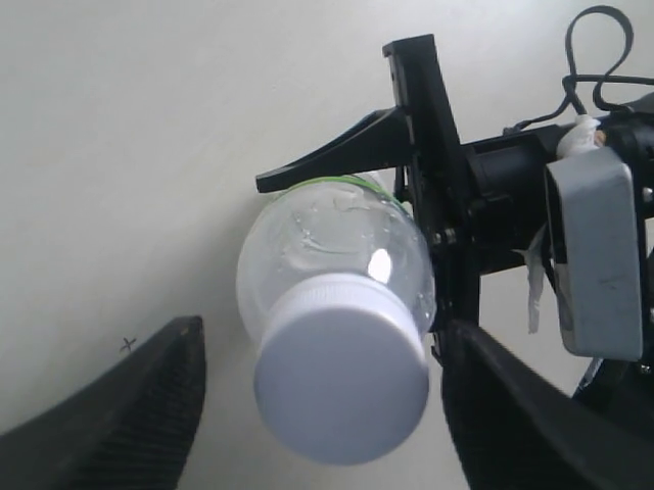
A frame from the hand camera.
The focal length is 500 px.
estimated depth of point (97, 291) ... 0.283 m.
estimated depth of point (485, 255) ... 0.227 m.
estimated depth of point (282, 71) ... 0.343 m.
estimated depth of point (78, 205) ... 0.282 m.
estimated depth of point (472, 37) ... 0.423 m.
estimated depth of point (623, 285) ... 0.175 m.
